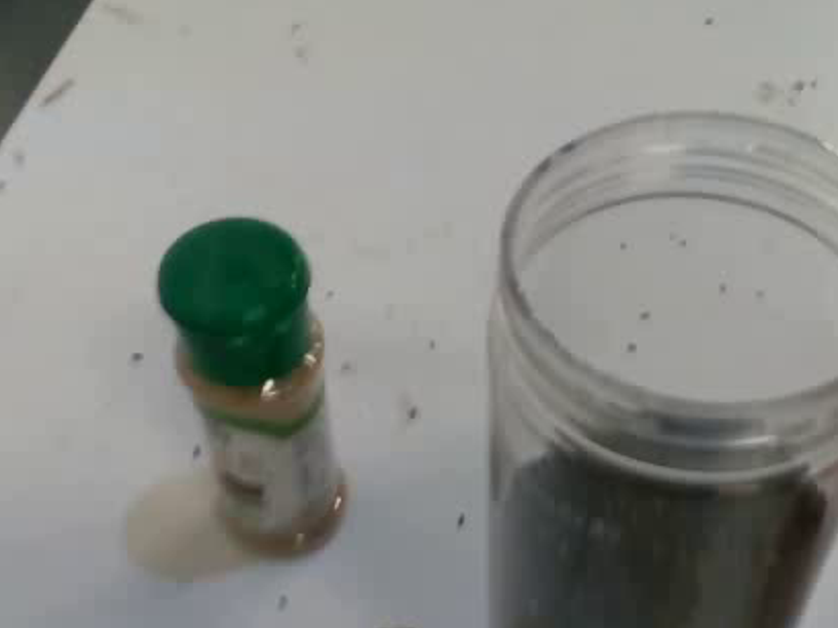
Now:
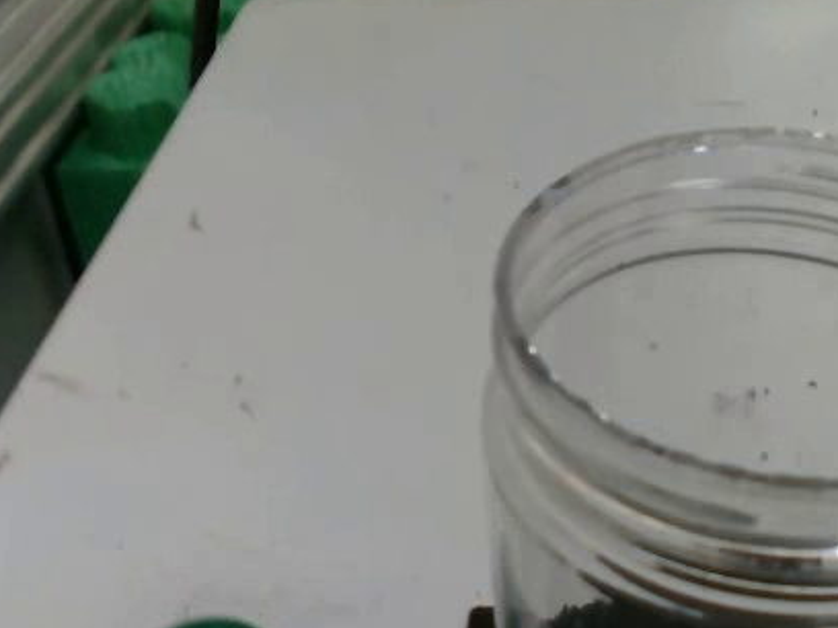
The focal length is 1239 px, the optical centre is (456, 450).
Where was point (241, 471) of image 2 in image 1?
[289, 117]
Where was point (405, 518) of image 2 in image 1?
[441, 175]
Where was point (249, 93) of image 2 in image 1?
out of view
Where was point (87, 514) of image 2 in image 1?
[143, 144]
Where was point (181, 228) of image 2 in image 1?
out of view
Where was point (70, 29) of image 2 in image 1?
out of view
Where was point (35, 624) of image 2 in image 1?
[93, 240]
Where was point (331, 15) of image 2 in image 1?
out of view
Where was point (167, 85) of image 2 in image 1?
out of view
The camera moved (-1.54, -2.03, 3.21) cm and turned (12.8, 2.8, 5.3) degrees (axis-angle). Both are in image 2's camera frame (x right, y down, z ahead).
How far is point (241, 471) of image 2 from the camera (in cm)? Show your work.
In image 1: (289, 117)
Lens distortion: small
With the camera's turn undone = (289, 117) rotated by (-12.8, -2.8, -5.3) degrees = (216, 419)
Parallax in y = 419 - 471 = -52 px
Pixels from centre = 419 - 450 = -31 px
Depth = (focal length × move down - pixels from centre × move ahead) / parallax = (1239 × (-2.03) - (-31) × 3.21) / (-52) = (-2515.17 - (-99.51)) / (-52) = -2415.66 / (-52) = 46.5 cm
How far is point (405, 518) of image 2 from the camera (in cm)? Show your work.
In image 1: (441, 175)
Lens distortion: small
With the camera's turn undone = (441, 175) rotated by (-12.8, -2.8, -5.3) degrees = (369, 461)
Parallax in y = 461 - 518 = -57 px
Pixels from centre = 461 - 450 = 11 px
Depth = (focal length × move down - pixels from centre × move ahead) / parallax = (1239 × (-2.03) - 11 × 3.21) / (-57) = (-2515.17 - 35.31) / (-57) = -2550.48 / (-57) = 44.7 cm
